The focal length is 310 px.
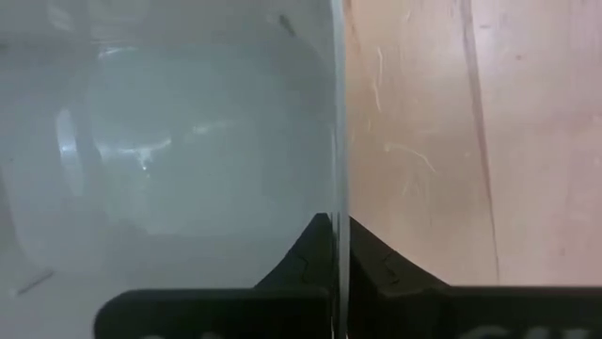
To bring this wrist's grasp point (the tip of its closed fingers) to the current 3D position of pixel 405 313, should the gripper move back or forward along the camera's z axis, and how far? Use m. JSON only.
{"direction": "back", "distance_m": 0.062}

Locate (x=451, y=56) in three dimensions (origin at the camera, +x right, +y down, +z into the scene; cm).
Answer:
(5.9, -4.6, 12.0)

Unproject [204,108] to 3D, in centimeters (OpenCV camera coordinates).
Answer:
(-4.6, -2.9, 14.4)

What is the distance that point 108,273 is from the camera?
170mm

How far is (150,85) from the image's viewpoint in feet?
0.479

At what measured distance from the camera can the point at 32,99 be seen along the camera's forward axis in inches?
6.05

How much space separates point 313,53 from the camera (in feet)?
0.429

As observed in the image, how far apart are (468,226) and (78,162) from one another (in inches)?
7.71

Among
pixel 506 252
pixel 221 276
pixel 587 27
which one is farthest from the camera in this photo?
pixel 221 276

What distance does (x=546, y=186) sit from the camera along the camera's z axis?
0.411 feet

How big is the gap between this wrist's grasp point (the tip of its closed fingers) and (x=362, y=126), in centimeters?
4.7

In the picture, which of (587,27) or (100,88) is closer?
(587,27)

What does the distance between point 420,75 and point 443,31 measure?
0.018m

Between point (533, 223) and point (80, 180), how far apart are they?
0.724 ft

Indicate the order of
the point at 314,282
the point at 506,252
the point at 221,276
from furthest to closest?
the point at 221,276
the point at 506,252
the point at 314,282

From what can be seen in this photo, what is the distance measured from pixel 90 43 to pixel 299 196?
0.405 ft

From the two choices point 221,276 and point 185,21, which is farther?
point 221,276

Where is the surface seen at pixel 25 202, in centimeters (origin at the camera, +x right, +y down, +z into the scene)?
(-15.1, 1.7, 16.6)

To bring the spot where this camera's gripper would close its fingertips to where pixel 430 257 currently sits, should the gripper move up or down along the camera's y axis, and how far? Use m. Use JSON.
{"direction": "down", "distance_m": 0.022}

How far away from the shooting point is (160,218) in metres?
0.160

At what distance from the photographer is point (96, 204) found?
0.163 m

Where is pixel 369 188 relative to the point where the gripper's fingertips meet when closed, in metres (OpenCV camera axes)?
(0.020, -0.010, 0.030)

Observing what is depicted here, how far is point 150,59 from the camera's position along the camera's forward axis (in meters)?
0.144

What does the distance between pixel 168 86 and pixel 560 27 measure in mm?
163

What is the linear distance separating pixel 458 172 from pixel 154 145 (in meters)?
0.143

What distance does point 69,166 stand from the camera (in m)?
0.160
